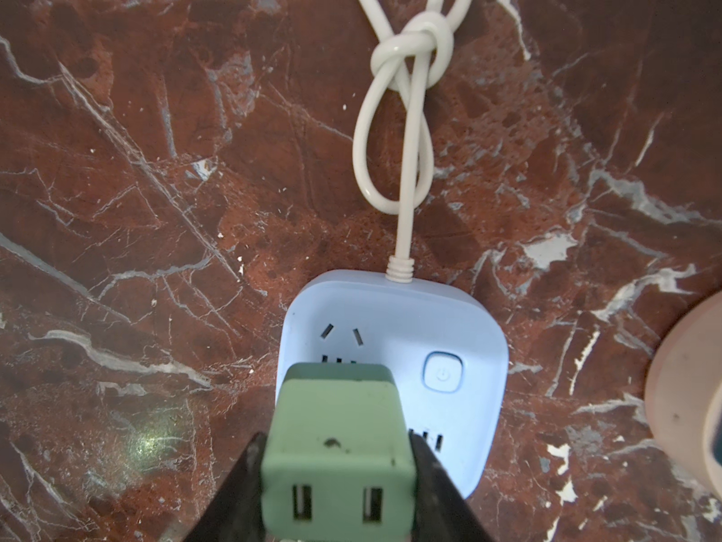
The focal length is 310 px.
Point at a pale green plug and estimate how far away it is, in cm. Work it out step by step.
Position in the image: (337, 467)
Edge pixels: (264, 452), (412, 452)
Span in pixels = 412 - 264 = 148 px
True span ~ 3.9 cm
Distance = focal length * true span / span in pixels = 310 * 3.9 / 148 = 8.2 cm
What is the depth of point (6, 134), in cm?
17.4
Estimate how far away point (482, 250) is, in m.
0.146
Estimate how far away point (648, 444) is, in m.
0.152
